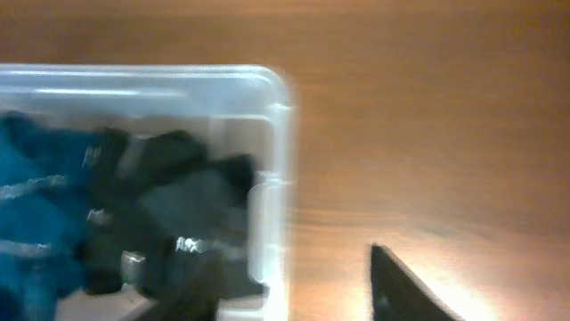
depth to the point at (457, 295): 34.3 cm
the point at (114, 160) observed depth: 30.9 cm
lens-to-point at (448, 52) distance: 35.2 cm
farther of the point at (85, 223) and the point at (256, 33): The point at (256, 33)
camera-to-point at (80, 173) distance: 31.5 cm
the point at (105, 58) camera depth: 37.4 cm
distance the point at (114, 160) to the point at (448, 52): 40.9 cm
